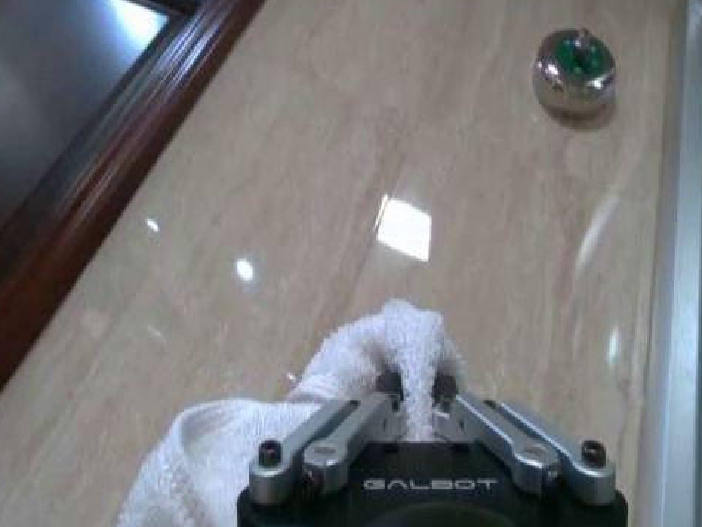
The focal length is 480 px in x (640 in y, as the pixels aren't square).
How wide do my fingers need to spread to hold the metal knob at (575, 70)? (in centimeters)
8.9 centimeters, roughly.
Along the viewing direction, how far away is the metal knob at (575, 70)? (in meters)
Close to 0.534 meters.
